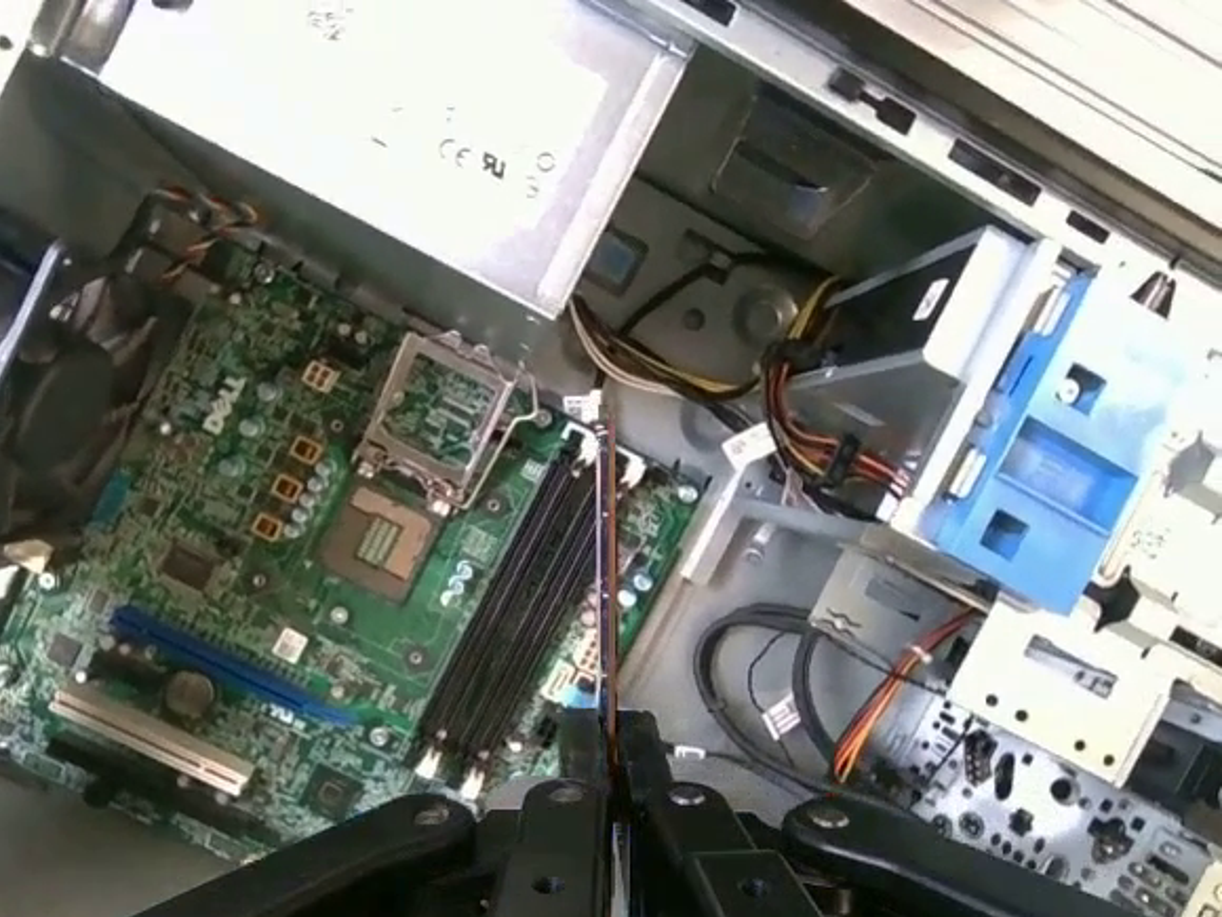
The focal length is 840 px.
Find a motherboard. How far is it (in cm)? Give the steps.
Pixel: (321, 612)
Edge pixels: (210, 848), (450, 336)
Span in pixels = sqrt((450 - 210)^2 + (848 - 336)^2) = 565 px
Real span ≈ 24.7 cm
Depth = focal length * real span / span in pixels = 840 * 24.7 / 565 = 36.7 cm
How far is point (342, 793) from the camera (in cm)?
36.8
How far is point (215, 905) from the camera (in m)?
0.09
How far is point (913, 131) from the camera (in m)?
0.21
